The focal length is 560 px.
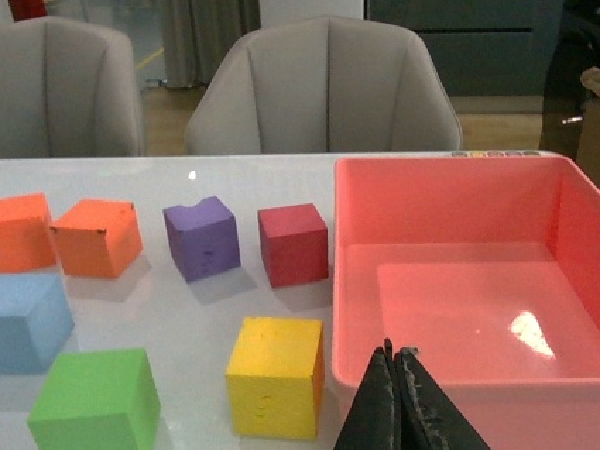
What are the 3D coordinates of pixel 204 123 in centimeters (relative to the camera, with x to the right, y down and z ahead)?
(-16.6, -17.7, 98.8)

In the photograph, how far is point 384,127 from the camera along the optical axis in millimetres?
1048

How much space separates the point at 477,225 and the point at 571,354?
7.46 inches

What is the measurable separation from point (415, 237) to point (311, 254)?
0.448ft

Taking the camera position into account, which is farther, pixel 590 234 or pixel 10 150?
pixel 10 150

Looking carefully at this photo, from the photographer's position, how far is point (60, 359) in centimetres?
39.6

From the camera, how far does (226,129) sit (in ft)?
3.316

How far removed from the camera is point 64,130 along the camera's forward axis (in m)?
1.095

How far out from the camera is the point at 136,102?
1.048m

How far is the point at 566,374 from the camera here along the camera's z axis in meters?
0.448

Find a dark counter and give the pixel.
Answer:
[508,16]

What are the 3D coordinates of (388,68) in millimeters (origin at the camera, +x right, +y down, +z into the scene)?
(163, -287, 1027)

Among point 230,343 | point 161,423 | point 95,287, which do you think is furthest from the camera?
point 95,287

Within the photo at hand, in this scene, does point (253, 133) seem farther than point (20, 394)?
Yes

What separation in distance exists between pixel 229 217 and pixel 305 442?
0.249m

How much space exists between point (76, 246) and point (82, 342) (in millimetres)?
113

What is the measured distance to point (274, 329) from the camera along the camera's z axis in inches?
16.52

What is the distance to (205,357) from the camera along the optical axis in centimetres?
49.2
